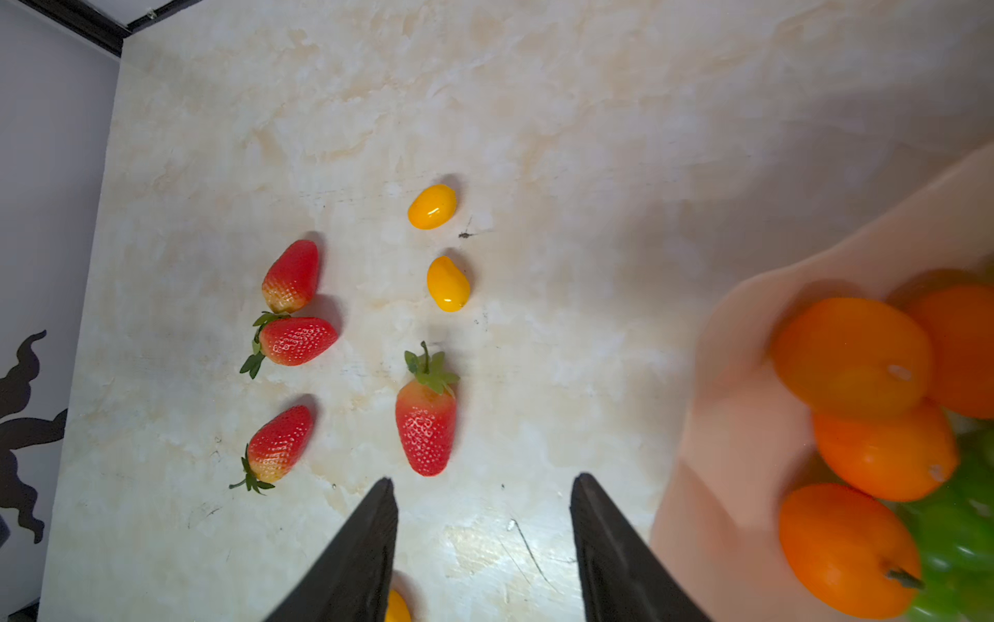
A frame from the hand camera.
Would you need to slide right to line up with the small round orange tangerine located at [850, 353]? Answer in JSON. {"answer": true}
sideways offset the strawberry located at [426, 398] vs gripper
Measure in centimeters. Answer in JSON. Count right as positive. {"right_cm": -3.9}
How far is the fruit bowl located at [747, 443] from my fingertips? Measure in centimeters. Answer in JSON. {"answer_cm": 13.6}
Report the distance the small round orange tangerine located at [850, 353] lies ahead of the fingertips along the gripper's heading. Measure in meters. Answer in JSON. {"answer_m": 0.041}
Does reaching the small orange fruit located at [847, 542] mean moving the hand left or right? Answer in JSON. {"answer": "right"}
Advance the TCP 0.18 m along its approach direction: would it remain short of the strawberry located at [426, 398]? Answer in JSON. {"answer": false}
